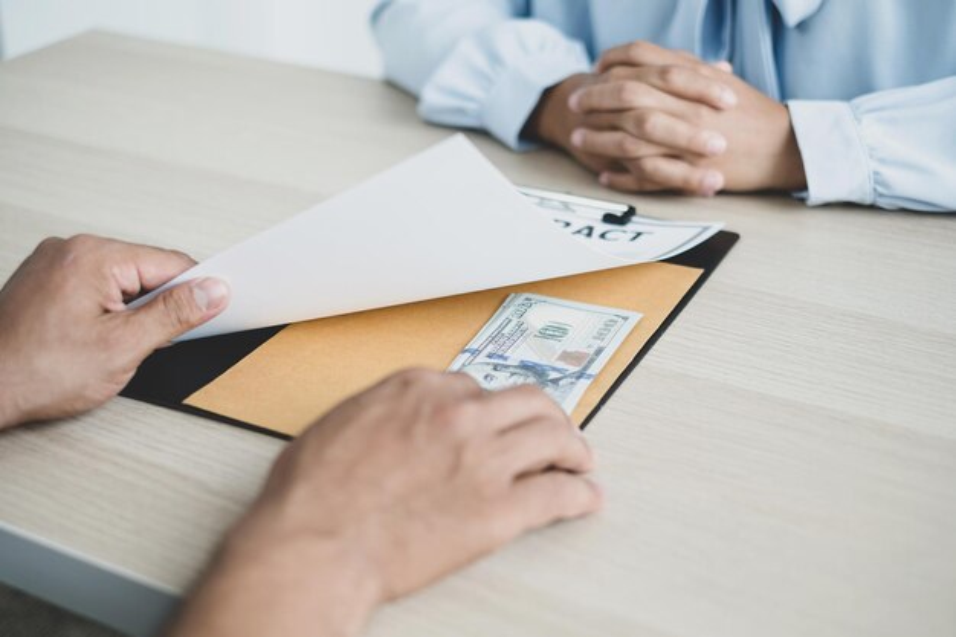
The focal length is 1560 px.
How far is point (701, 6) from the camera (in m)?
1.132
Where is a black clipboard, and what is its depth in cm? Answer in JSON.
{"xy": [231, 350], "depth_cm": 82.4}
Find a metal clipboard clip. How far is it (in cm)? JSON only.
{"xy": [585, 205], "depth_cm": 97.9}
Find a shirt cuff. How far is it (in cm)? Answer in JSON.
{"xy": [831, 153], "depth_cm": 98.7}
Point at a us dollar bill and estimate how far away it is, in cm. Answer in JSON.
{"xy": [545, 345], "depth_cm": 80.9}
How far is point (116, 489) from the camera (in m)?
0.721
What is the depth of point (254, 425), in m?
0.759
